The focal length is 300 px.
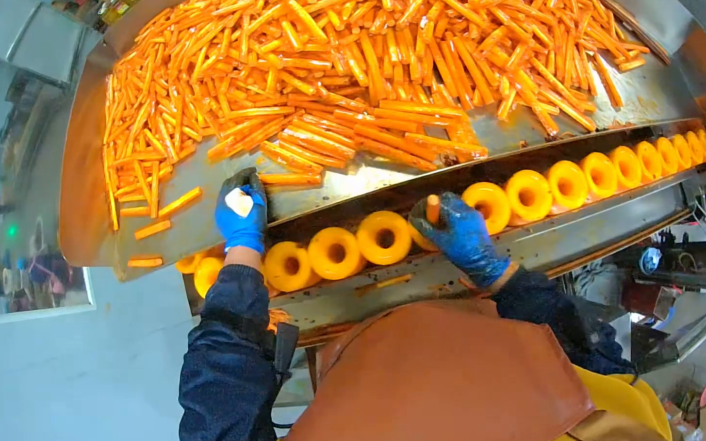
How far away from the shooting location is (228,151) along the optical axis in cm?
51.0

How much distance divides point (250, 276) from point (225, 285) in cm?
3.8

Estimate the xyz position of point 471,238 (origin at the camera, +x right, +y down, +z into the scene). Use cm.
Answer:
(16.2, 2.3, 38.6)

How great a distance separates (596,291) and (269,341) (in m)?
1.387

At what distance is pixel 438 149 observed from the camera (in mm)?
415

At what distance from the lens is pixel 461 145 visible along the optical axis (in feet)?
1.351

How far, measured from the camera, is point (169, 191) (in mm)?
553

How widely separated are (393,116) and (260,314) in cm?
33.3

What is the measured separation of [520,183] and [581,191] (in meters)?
0.132

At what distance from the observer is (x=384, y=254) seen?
47.6 centimetres

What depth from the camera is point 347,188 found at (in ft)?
1.527

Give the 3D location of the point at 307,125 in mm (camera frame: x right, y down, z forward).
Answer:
(-73, -155, 463)

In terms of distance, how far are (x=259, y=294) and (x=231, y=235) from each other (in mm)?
110

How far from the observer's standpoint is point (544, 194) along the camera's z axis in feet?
1.411

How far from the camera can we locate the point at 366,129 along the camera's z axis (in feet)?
1.419

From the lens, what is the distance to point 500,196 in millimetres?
438

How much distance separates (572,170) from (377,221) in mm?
363

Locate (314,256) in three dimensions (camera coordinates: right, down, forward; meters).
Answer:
(-0.064, 0.059, 0.492)
